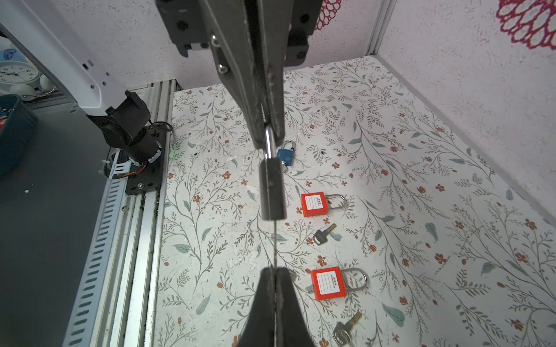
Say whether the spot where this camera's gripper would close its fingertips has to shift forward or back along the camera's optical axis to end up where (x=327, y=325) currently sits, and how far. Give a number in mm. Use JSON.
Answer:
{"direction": "forward", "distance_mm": 193}

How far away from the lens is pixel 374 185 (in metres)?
0.413

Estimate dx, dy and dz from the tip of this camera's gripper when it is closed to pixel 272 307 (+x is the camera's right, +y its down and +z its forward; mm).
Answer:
(0, -4, -26)

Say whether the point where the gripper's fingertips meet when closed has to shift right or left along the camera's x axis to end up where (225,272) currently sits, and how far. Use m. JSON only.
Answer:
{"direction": "left", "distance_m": 0.086}

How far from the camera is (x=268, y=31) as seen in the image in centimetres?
9.8

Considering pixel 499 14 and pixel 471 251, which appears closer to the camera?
pixel 471 251

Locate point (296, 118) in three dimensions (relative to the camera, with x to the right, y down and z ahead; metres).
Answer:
(0.057, -0.128, 0.537)

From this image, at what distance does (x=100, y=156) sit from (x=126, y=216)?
19.9cm

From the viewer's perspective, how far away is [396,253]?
338mm

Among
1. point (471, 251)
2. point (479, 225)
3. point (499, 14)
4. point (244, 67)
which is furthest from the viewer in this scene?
point (499, 14)

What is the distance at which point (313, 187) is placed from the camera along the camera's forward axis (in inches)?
16.33

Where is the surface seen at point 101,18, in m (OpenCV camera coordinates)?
(-0.459, -0.366, 0.509)

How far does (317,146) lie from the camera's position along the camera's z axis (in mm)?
478

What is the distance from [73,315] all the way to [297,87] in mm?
669

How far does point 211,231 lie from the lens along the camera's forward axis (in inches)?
14.56

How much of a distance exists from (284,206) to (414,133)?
1.757 ft

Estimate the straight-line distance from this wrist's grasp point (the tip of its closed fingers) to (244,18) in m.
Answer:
0.120

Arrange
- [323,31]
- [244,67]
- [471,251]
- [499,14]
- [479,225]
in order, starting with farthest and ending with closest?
[323,31], [499,14], [479,225], [471,251], [244,67]

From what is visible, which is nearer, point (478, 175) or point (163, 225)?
point (163, 225)

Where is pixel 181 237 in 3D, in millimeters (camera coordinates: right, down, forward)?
(-179, 123, 366)

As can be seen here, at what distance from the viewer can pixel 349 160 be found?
453 mm

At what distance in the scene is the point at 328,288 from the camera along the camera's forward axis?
295mm

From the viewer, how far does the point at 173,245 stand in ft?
1.178

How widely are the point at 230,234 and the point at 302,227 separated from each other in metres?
0.136

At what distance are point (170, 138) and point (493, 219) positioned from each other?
0.720 m

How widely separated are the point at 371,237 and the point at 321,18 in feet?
2.127
